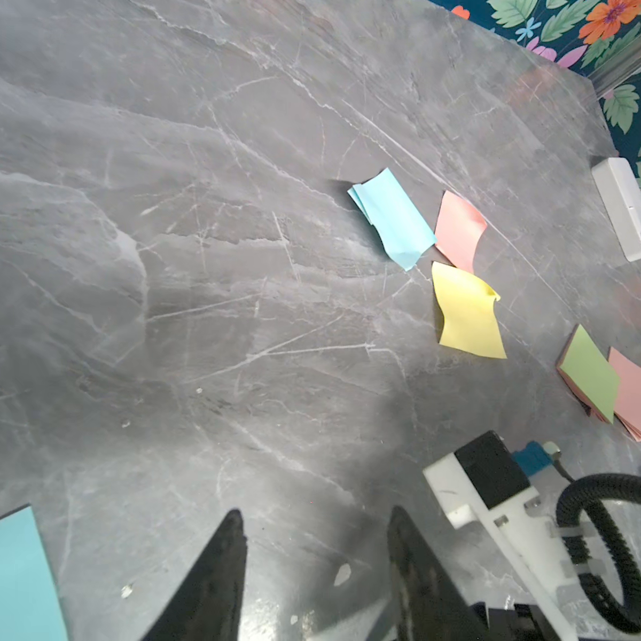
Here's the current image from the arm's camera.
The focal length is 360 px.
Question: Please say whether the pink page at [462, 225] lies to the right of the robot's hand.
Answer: yes

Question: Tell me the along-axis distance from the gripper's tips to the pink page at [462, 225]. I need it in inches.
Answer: about 11.5 in

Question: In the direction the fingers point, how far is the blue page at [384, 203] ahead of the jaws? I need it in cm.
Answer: about 25.8 cm

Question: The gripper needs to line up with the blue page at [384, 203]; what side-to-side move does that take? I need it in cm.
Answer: right 5.3 cm

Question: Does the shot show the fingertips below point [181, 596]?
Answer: no

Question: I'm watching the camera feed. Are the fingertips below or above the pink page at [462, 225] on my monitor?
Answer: below

